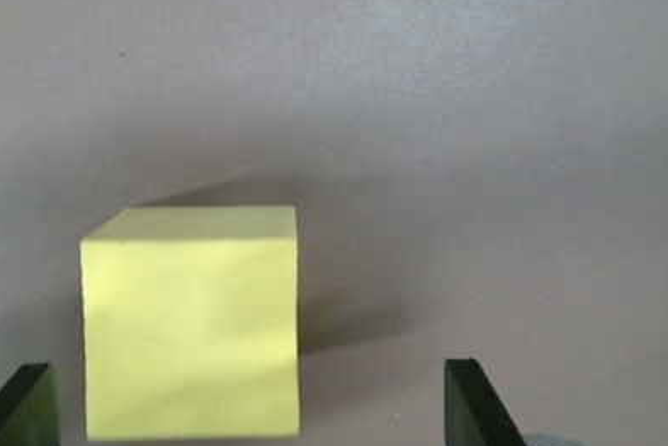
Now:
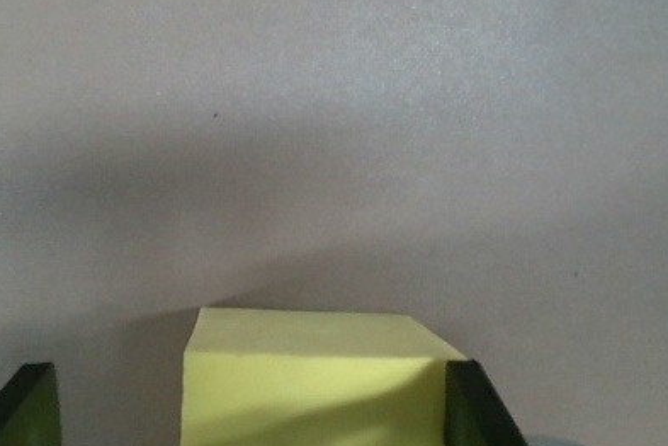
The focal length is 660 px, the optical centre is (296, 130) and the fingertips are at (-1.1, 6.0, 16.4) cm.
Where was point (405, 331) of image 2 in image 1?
[280, 219]
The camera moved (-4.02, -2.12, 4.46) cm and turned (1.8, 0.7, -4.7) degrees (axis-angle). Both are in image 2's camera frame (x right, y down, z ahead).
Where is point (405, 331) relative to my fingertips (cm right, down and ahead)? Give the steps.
Same point in image 1: (280, 219)
Lens distortion: small
With the camera's turn undone = (280, 219) rotated by (-1.8, -0.7, 4.7) degrees = (264, 238)
Disparity in x = 264 - 405 = -141 px
Pixels from centre = 264 - 296 = -32 px
Depth = (focal length * move right - pixels from centre * move ahead) / disparity = (660 * (-4.02) - (-32) * 4.46) / (-141) = (-2653.2 - (-142.72)) / (-141) = -2510.48 / (-141) = 17.8 cm
Right of the camera = (x - centre x) * depth / focal length = (405 - 296) * 17.8 / 660 = 2.9 cm
Down from the camera = (y - centre y) * depth / focal length = (331 - 130) * 17.8 / 660 = 5.4 cm
Offset = (right, down, depth) - fingertips = (2.9, 5.4, 17.8) - (-1.1, 6.0, 16.4) = (4.0, -0.6, 1.4) cm
Between the fingers? maybe
